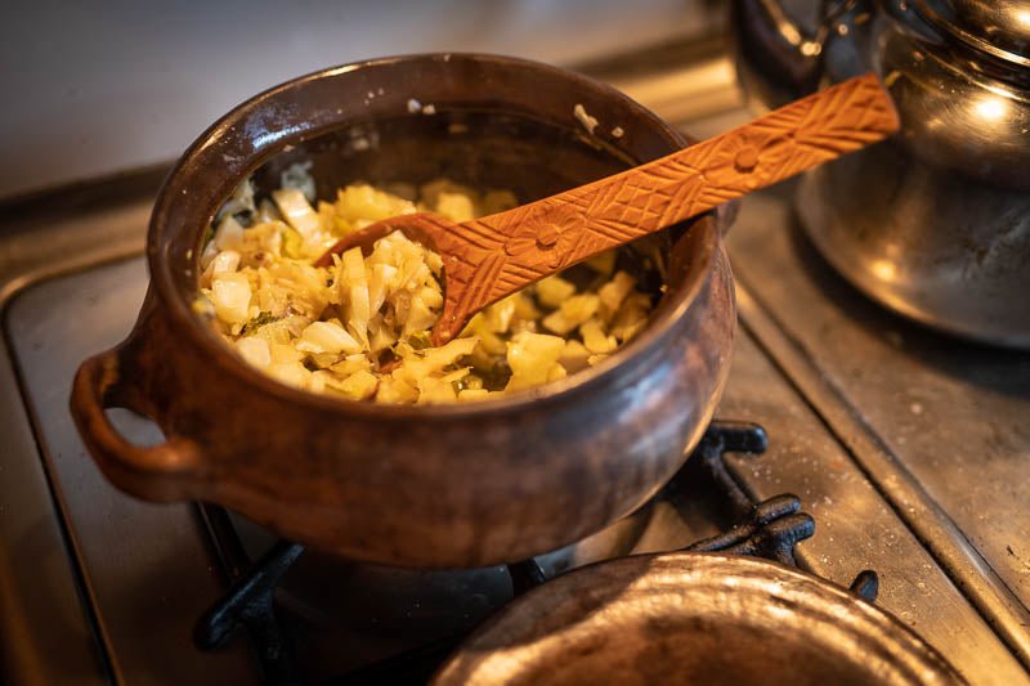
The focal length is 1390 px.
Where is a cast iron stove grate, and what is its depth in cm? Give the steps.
Pixel: (422, 659)
Edges: (196, 633), (798, 505)
Size in pixels = √((798 − 196)² + (633 − 505)²) = 615 px
Actual size ≈ 23.6 cm
Depth = focal length × actual size ÷ size in pixels = 1390 × 23.6 ÷ 615 = 53.3 cm
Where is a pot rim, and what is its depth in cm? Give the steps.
Pixel: (410, 413)
Edges: (147, 238), (703, 279)
Size in pixels = √((703 − 147)² + (279 − 238)²) = 558 px
Actual size ≈ 19.2 cm
Depth = focal length × actual size ÷ size in pixels = 1390 × 19.2 ÷ 558 = 47.8 cm
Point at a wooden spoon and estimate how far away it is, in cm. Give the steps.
Pixel: (635, 197)
Edges: (316, 264), (892, 104)
Size in pixels = √((892 − 316)² + (264 − 104)²) = 598 px
Actual size ≈ 23.6 cm
Depth = focal length × actual size ÷ size in pixels = 1390 × 23.6 ÷ 598 = 54.9 cm
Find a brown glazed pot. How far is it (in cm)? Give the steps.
Pixel: (416, 451)
Edges: (76, 394), (730, 281)
Size in pixels = √((730 − 76)² + (394 − 281)²) = 664 px
Actual size ≈ 22.8 cm
Depth = focal length × actual size ÷ size in pixels = 1390 × 22.8 ÷ 664 = 47.7 cm
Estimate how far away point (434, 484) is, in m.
0.458
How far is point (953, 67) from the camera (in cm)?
59.5
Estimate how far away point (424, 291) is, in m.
0.569
